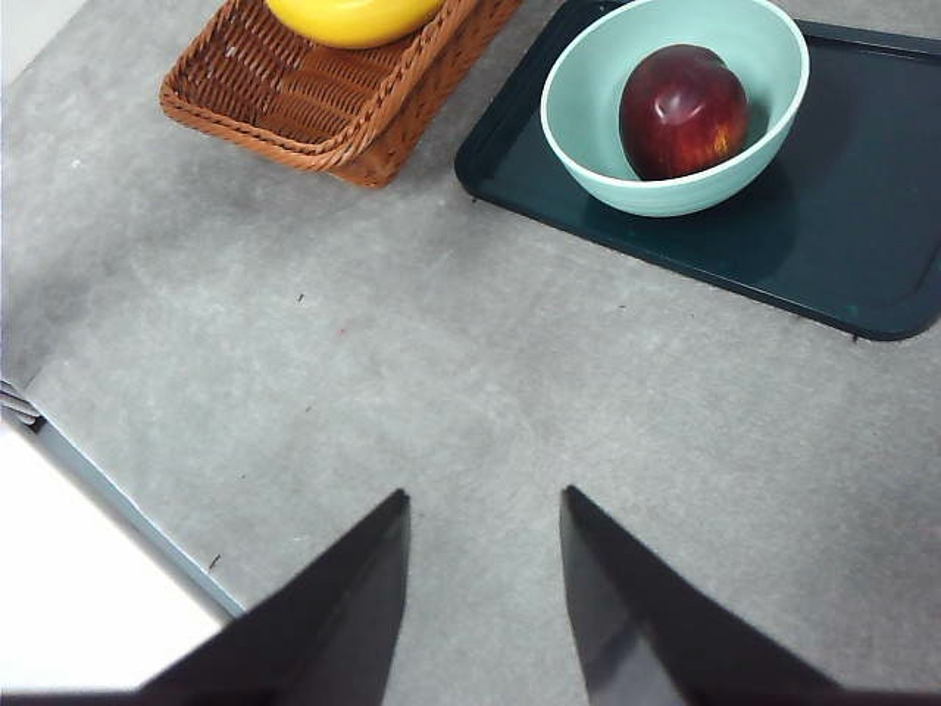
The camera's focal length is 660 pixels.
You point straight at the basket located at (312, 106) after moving 12.1 centimeters to the left and 6.3 centimeters up.
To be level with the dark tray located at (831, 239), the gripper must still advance 20.4 centimeters.
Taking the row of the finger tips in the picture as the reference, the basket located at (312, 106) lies above it.
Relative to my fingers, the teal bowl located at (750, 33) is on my right.
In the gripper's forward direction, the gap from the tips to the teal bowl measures 24.9 centimeters.
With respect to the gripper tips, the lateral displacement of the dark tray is 16.2 centimeters to the right.
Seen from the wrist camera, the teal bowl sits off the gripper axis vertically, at 9.9 centimeters up.
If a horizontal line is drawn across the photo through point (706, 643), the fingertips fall above it.
